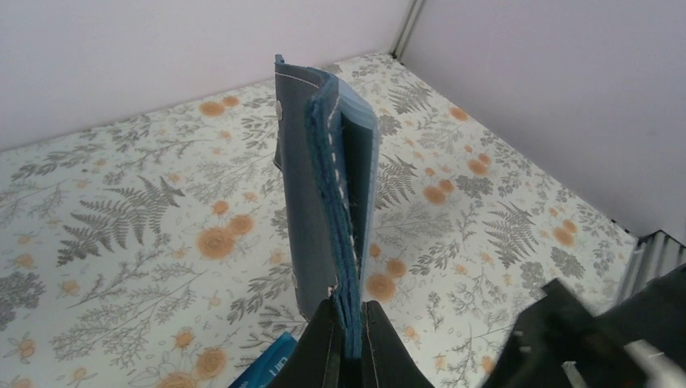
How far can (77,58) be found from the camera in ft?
1.42

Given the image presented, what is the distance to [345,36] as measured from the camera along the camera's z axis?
77.3 centimetres

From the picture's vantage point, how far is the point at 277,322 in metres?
0.40

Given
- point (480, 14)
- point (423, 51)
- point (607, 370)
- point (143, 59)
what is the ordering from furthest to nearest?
point (423, 51)
point (480, 14)
point (143, 59)
point (607, 370)

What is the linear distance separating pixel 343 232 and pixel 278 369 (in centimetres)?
35.4

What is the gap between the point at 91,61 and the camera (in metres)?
0.45

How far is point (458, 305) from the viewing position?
479mm

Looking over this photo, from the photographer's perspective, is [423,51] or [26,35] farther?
[423,51]

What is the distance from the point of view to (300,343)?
0.220 feet

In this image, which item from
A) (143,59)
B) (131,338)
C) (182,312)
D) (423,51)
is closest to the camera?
(131,338)

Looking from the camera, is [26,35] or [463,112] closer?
[26,35]

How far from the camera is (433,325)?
17.67 inches

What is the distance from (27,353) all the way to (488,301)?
0.53 metres

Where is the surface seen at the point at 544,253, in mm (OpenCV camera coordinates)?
(338, 102, 587)

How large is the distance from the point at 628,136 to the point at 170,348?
856 millimetres

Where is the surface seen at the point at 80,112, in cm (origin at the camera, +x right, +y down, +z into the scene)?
(-36.7, -11.2, 48.2)

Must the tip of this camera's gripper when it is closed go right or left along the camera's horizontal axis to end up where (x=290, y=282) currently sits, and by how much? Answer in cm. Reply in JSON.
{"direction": "left", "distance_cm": 6.9}

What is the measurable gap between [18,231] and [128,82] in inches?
9.40

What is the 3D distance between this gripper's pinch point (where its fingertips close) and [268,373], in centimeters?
31.9

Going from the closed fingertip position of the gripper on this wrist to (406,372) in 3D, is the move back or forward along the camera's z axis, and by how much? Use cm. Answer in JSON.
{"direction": "back", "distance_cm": 3.8}

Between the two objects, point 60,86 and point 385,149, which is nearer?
point 60,86

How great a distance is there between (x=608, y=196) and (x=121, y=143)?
3.062 ft

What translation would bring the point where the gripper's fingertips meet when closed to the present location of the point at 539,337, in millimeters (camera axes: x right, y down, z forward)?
(108, 47, 100)

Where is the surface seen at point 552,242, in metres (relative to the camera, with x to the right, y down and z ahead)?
(0.365, 0.086, 0.611)

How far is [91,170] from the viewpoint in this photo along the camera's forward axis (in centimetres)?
45.8

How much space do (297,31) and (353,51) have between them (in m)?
0.20

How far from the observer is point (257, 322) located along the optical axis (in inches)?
15.48
